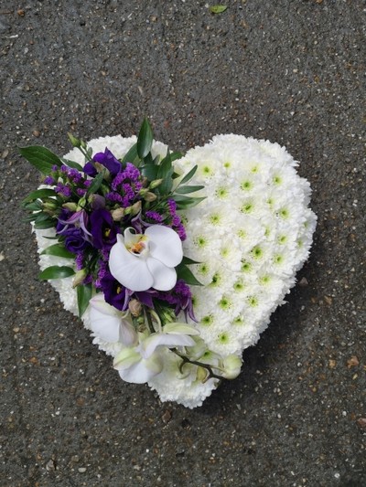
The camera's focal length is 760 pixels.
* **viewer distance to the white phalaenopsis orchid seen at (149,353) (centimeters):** 93
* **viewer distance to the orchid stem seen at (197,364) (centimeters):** 103
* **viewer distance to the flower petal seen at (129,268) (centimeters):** 92
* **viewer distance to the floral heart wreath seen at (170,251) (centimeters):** 95
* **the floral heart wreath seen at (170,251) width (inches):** 15
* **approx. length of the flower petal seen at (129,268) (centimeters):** 7
